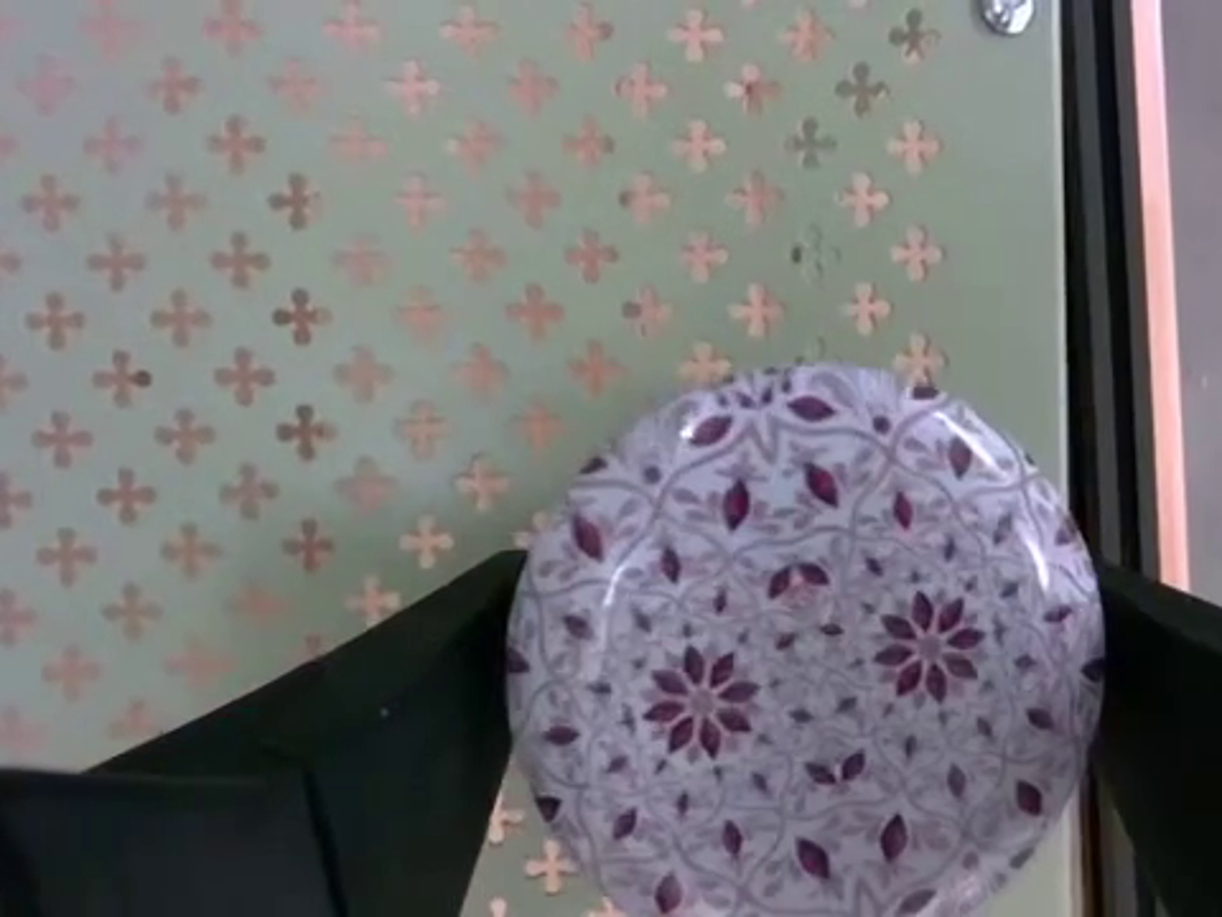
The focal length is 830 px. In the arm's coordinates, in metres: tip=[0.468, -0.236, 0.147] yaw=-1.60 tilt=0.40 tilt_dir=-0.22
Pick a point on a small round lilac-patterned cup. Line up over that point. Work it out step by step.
Small round lilac-patterned cup: pixel (805, 650)
Going straight down, the gripper lands at: (808, 597)
Error right in the picture ≈ -0.006 m
Error up in the picture ≈ -0.001 m
Picture right, in the arm's axes = (cos(yaw), sin(yaw)) = (cos(-1.60), sin(-1.60)) = (-0.029, -1.000)
Picture up, in the arm's axes = (-sin(yaw), cos(yaw)) = (1.000, -0.029)
Move = error right · picture right + error up · picture up = -0.006 · (-0.029, -1.000) + (-0.001) · (1.000, -0.029) = (-0.001, 0.006) m
Target = tip + move = (0.468, -0.236) + (-0.001, 0.006) = (0.467, -0.230) m
Length of the move = √((-0.001)² + 0.006²) = 0.006 m
Lined up already (within 0.02 m)? 0.006 < 0.02, so yes
